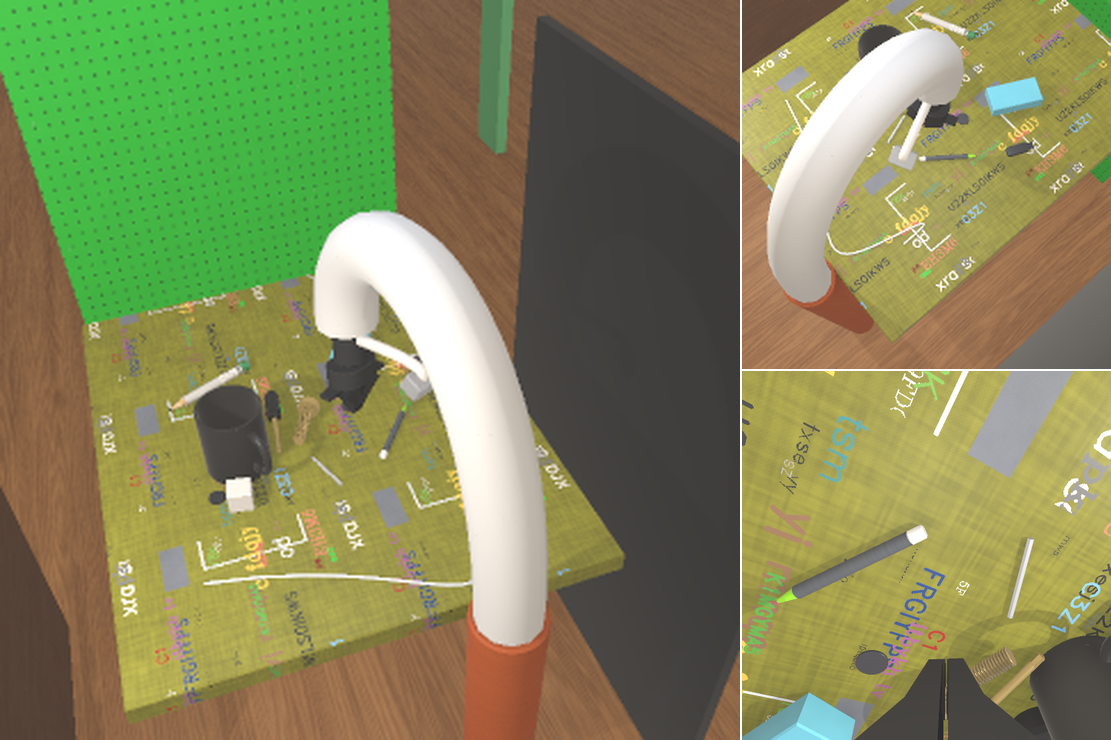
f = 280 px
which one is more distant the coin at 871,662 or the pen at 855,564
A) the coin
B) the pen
A)
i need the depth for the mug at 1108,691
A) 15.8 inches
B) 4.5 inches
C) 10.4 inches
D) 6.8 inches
D)
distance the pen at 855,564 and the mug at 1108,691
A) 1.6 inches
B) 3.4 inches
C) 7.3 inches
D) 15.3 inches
C)
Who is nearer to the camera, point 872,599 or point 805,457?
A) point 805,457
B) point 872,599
A)
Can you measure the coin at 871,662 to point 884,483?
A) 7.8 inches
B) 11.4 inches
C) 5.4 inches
C)
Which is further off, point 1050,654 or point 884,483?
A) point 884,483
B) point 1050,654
B)
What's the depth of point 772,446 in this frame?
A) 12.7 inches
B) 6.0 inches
B)
